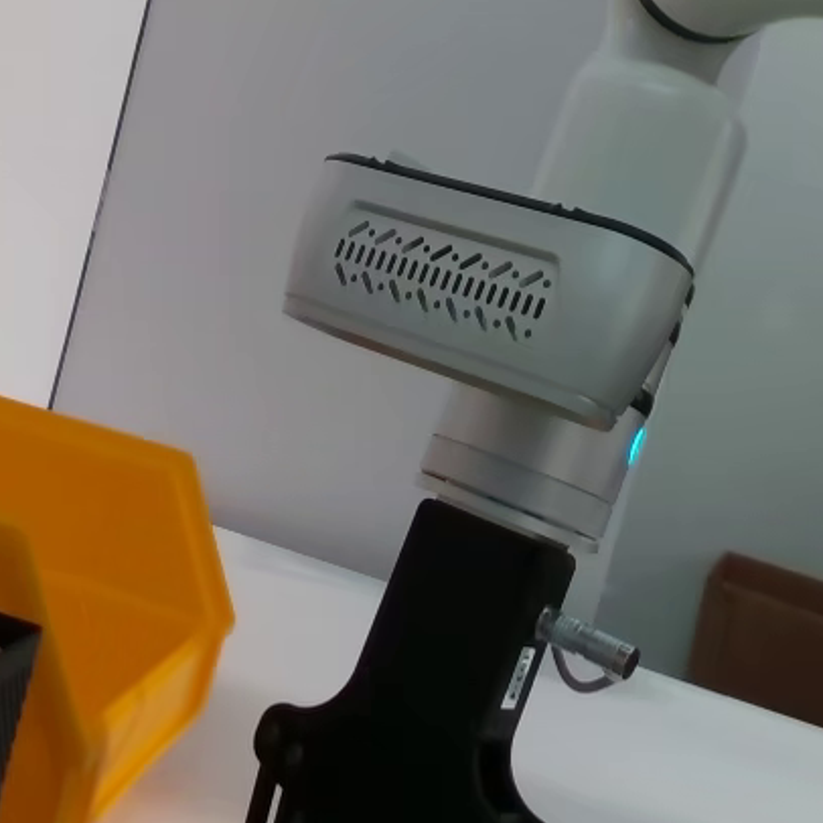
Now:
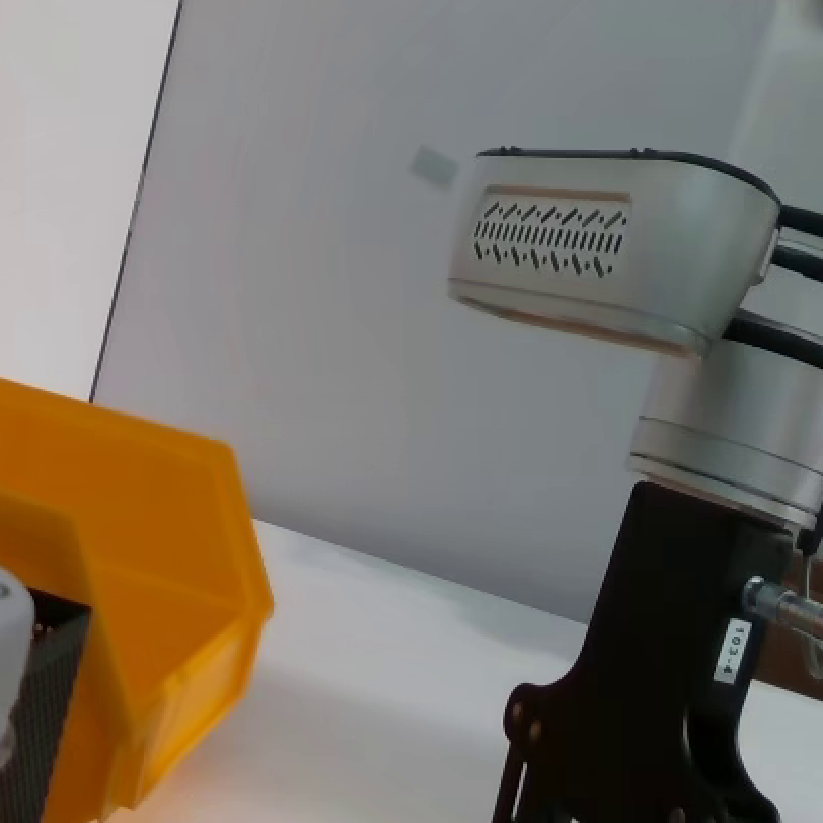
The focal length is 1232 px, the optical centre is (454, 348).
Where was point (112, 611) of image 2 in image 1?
[65, 627]
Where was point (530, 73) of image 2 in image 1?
[503, 79]
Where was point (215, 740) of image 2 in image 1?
[172, 759]
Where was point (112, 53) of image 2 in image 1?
[77, 50]
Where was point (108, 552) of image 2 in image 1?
[63, 564]
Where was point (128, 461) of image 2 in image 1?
[86, 470]
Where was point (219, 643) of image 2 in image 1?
[177, 659]
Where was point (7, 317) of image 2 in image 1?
out of view
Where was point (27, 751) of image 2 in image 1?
out of view
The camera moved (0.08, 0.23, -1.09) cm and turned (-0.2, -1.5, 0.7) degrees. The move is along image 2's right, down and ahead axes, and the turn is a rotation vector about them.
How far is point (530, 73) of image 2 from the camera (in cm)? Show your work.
Match in image 1: (503, 79)
Lens distortion: small
Corrected for the turn = (503, 79) rotated by (0.2, 1.5, -0.7) degrees = (532, 73)
Parallax in x = 532 - 530 = 2 px, too small to triangulate
Depth ≈ 81.9 cm
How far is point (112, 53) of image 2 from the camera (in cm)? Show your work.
Match in image 1: (77, 50)
Lens distortion: small
Corrected for the turn = (77, 50) rotated by (0.2, 1.5, -0.7) degrees = (108, 52)
Parallax in x = 108 - 112 = -4 px, too small to triangulate
Depth ≈ 77.4 cm
